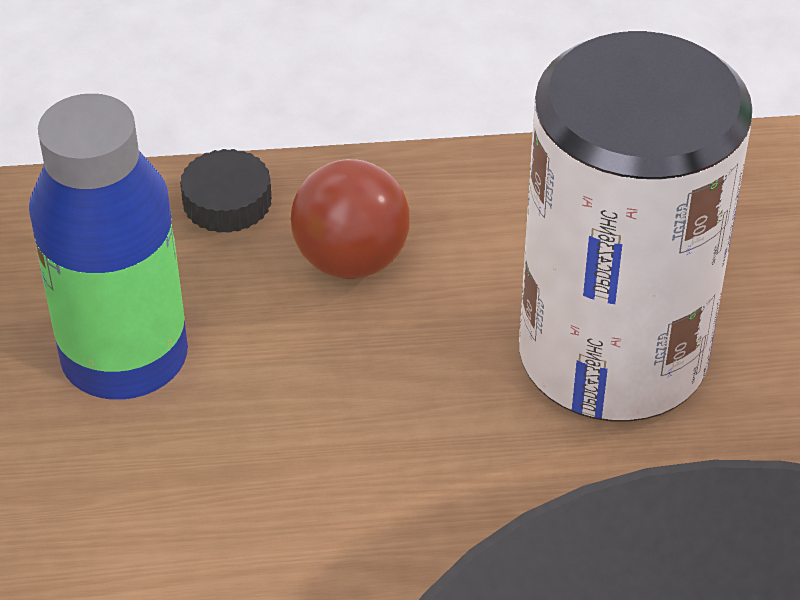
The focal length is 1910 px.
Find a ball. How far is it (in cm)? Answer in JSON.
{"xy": [350, 219], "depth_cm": 66.3}
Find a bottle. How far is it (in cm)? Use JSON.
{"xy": [106, 251], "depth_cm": 60.3}
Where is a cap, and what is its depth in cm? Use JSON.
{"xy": [226, 190], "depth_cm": 70.9}
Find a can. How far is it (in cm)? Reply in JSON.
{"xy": [629, 221], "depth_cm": 57.4}
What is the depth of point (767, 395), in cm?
65.6
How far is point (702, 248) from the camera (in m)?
0.59
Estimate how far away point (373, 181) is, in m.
0.67
